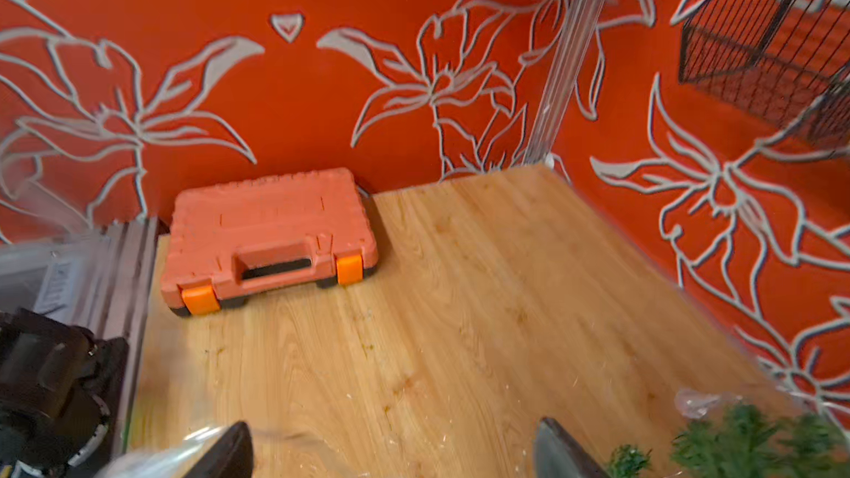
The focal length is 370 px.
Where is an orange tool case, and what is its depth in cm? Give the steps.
Location: (272, 239)
Edges: (167, 258), (368, 216)
Apparent span = sqrt((368 - 167)^2 + (258 - 216)^2) = 205 px
True span ≈ 26.3 cm
Distance from the camera = focal length * true span / apparent span = 370 * 26.3 / 205 = 47.5 cm
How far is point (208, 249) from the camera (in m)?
0.477
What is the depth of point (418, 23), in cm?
55.7
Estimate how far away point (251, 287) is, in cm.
46.0
